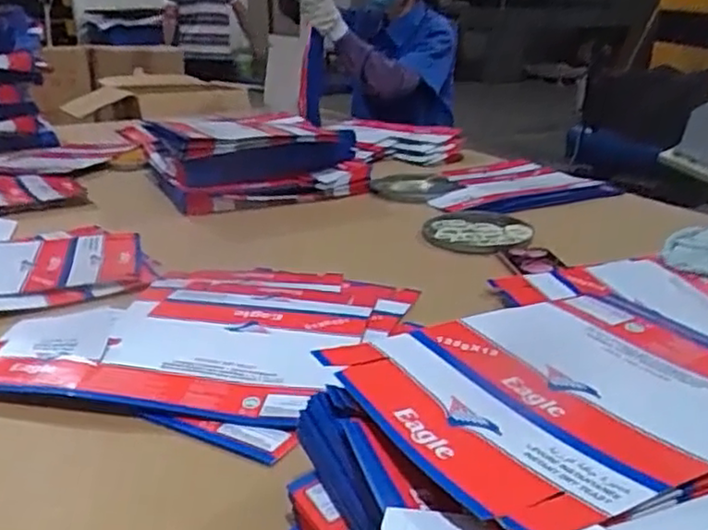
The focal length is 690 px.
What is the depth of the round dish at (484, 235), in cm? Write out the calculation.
Opposite edges: (421, 232), (534, 232)
True size ~ 17.5 cm
Size in the image = 534 - 421 = 113 px
Depth = focal length * true size / size in the image = 690 * 17.5 / 113 = 106.9 cm
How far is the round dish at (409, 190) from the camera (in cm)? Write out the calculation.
Opposite edges: (369, 189), (460, 187)
True size ~ 17.3 cm
Size in the image = sqrt((460 - 369)**2 + (189 - 187)**2) = 91 px
Depth = focal length * true size / size in the image = 690 * 17.3 / 91 = 131.2 cm
